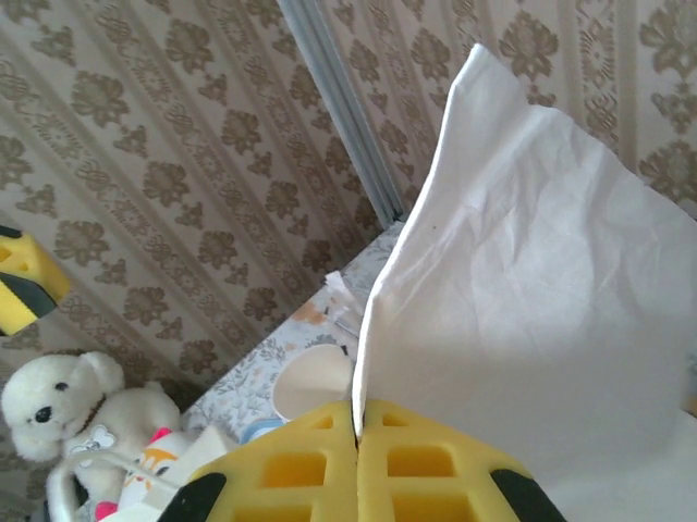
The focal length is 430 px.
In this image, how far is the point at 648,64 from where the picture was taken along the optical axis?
369mm

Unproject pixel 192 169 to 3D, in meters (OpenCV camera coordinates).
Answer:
(-0.242, -0.139, 0.644)

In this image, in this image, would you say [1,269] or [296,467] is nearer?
[296,467]

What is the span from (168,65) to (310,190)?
0.301 meters

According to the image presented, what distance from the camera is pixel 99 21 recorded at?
52.5 centimetres

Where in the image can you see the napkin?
[523, 283]

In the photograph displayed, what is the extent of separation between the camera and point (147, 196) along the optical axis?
2.031 ft

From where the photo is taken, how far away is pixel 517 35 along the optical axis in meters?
0.441

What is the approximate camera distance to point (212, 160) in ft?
2.162

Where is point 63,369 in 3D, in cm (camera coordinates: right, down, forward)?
(-38.9, 14.7, 56.8)

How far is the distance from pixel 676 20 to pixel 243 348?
743mm

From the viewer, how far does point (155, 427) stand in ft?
2.042

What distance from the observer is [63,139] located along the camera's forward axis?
1.770 feet

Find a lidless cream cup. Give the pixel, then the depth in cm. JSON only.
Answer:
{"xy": [309, 374], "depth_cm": 43.8}

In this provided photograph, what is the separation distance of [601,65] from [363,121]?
0.424m

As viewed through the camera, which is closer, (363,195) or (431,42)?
(431,42)

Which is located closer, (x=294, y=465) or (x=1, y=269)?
(x=294, y=465)

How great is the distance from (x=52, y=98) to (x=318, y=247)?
0.467m

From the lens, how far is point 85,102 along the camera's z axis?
54.1 cm
